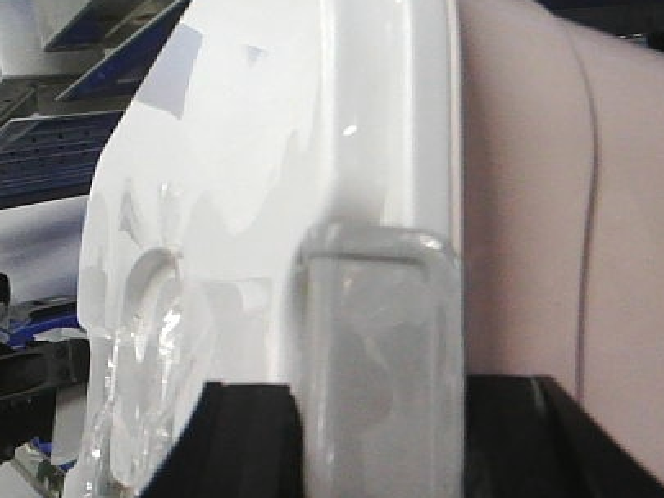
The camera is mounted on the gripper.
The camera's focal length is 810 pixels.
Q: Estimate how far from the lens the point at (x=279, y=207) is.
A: 12.6 centimetres.
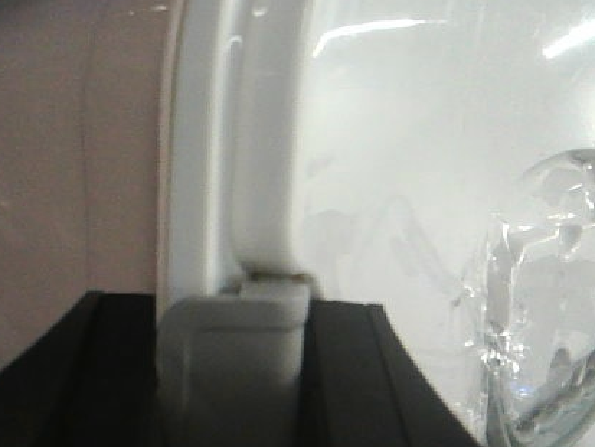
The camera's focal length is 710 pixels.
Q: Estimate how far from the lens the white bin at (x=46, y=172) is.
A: 15.2 centimetres.
